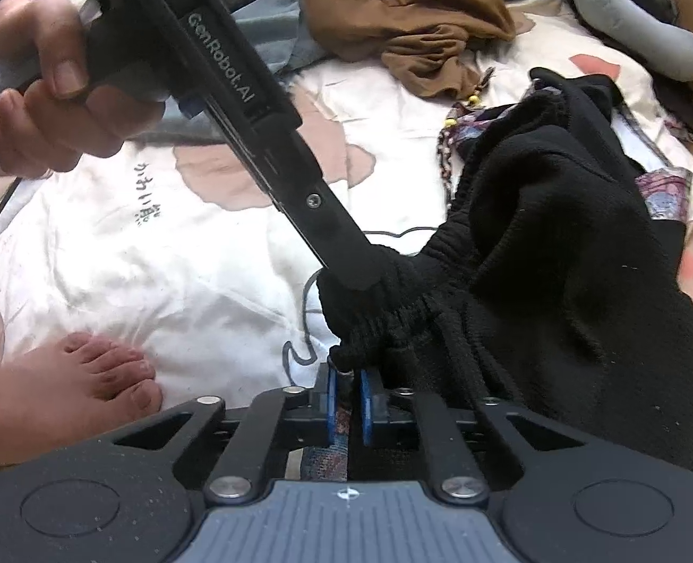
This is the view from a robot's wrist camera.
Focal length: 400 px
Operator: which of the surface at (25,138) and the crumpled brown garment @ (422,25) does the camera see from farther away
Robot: the crumpled brown garment @ (422,25)
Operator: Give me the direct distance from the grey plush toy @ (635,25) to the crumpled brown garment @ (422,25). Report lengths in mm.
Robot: 334 mm
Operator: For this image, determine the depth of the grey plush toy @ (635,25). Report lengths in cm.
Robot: 36.7 cm
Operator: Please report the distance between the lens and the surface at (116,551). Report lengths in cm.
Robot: 3.8 cm
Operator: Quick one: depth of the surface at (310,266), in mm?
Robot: 267 mm
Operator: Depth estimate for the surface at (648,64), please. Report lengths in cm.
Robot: 39.1 cm
